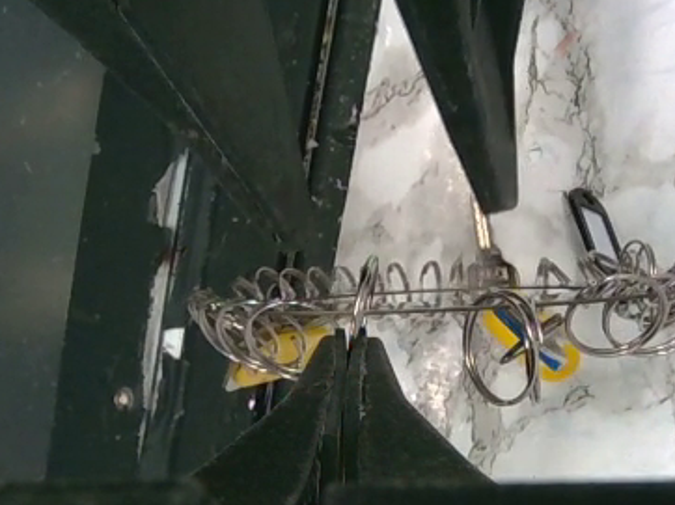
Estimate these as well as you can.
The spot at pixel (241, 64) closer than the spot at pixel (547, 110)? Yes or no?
yes
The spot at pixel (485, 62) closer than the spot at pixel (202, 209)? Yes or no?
yes
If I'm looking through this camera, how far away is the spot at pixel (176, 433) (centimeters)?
Maybe 38.8 cm.
